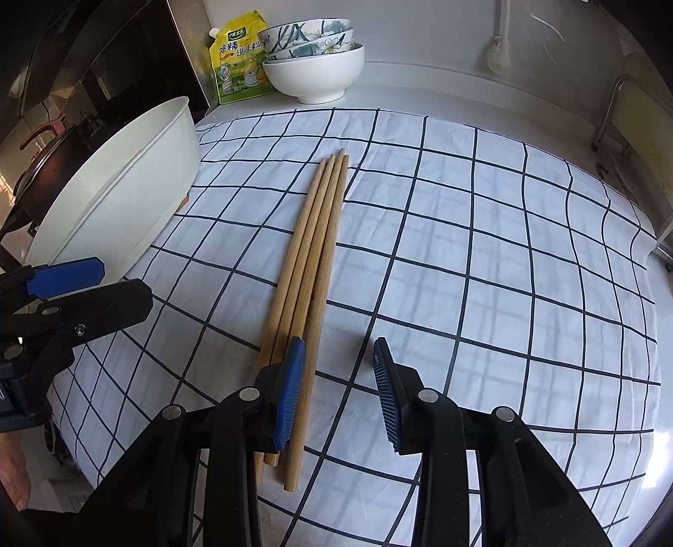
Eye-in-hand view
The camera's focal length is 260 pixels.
The chopsticks at (313,269) — depth? Reply in plain English.

Roughly 6in from the viewpoint.

How far away does the cloth at (484,261) sit from the point where this was shot? Reply in plain English.

Maybe 6in.

Where along the depth axis is the point at (250,157), counting from the camera? Reply in plain English.

Roughly 9in.

the depth at the point at (329,441)? Reply in plain English.

Looks like 4in.

please estimate depth for the point at (443,293)
Reply in plain English.

About 5in from the camera.

